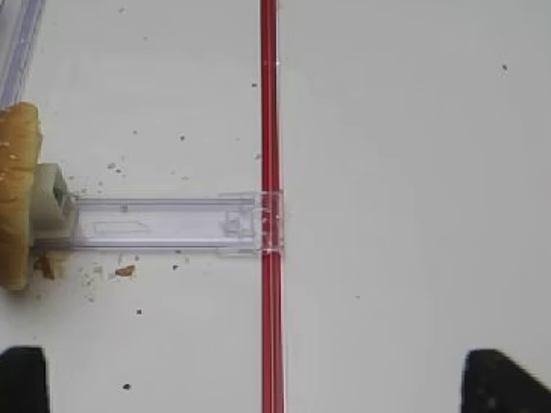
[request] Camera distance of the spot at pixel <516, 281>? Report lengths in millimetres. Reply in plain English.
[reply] 394 mm.
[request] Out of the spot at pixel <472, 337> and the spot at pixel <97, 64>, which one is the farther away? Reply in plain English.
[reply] Looks like the spot at pixel <97, 64>.
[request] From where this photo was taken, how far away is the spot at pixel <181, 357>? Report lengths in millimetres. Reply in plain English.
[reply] It's roughly 364 mm from the lens.
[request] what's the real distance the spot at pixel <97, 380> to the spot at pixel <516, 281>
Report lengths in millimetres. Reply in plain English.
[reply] I'd say 220 mm.
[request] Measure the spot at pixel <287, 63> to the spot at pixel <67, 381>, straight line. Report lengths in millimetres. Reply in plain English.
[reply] Looks like 249 mm.
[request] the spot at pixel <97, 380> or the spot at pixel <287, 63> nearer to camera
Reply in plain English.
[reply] The spot at pixel <97, 380>, it seems.
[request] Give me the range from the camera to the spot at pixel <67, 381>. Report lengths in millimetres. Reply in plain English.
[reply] Estimated at 355 mm.
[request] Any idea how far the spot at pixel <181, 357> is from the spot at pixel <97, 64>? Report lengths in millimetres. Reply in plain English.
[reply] My estimate is 218 mm.
